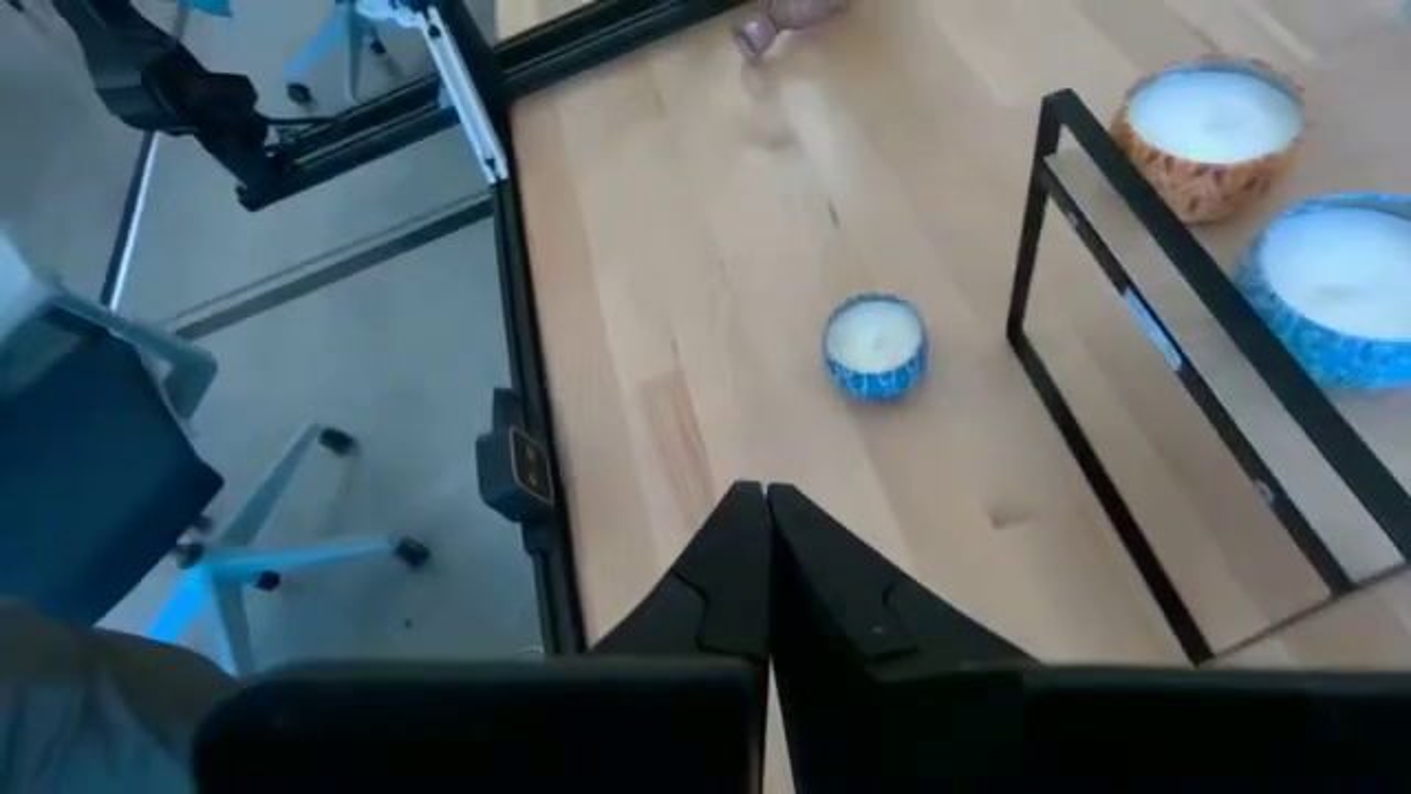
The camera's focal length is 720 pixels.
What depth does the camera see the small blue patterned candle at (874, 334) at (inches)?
17.0

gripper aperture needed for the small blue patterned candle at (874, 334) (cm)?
6.0

